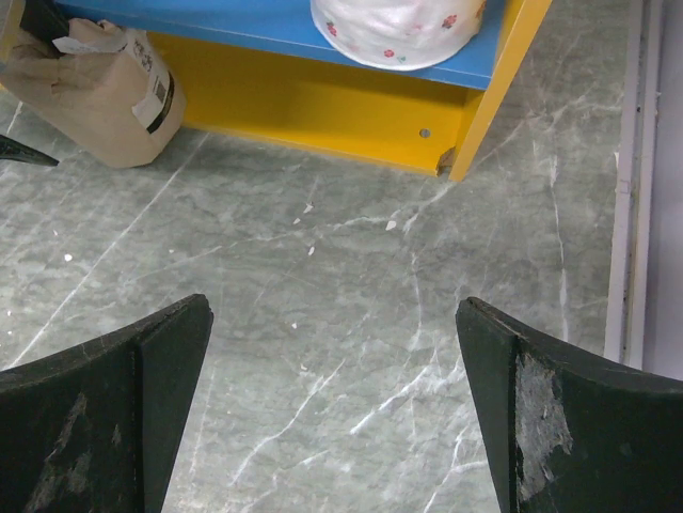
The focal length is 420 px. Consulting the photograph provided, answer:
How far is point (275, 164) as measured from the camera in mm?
402

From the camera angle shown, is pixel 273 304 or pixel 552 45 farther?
pixel 552 45

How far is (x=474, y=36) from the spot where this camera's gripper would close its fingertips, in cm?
20.1

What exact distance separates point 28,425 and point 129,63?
31.9cm

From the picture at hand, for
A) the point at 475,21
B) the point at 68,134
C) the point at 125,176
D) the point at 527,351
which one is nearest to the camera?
the point at 527,351

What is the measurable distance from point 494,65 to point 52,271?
15.95 inches

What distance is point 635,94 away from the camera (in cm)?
41.4

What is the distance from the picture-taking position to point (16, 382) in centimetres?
6.8

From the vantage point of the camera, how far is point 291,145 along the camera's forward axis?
403 millimetres

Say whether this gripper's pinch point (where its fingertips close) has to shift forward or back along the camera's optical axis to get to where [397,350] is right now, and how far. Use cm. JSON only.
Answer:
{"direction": "forward", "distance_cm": 20.1}

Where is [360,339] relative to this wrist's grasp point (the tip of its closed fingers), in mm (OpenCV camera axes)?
(12, 55, 205)

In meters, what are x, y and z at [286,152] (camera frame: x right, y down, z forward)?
(-0.061, -0.097, 0.405)

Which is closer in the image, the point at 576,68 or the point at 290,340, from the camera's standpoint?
the point at 290,340

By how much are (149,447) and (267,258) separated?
280mm

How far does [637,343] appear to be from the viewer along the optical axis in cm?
35.3

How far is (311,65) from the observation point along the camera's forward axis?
41.6 cm

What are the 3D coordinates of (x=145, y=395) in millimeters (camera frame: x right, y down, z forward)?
(-48, 34, 99)

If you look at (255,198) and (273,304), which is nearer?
(273,304)

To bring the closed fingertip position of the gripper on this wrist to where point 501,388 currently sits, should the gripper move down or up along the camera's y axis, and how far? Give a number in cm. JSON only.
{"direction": "down", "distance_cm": 1.9}

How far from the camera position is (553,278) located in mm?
362

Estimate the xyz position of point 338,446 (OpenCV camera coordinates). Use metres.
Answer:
(-0.009, 0.153, 0.333)

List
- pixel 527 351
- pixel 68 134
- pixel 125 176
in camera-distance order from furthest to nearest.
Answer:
pixel 125 176 → pixel 68 134 → pixel 527 351

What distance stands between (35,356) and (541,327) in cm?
43.6

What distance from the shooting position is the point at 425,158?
386 millimetres

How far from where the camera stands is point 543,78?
415 mm

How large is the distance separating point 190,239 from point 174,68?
18.4 centimetres

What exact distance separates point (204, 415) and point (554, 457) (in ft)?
1.044
